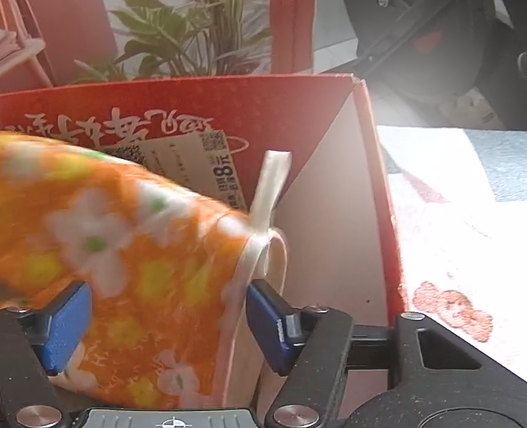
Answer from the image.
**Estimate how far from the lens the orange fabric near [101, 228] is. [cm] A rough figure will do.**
19

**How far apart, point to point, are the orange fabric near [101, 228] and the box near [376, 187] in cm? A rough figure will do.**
12

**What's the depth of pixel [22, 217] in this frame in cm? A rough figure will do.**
21

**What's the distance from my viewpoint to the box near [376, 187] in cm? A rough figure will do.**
18

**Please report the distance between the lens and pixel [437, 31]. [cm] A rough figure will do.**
82

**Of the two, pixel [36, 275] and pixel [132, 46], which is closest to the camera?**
pixel [36, 275]

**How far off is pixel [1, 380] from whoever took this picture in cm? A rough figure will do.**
6

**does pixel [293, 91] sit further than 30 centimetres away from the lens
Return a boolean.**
False

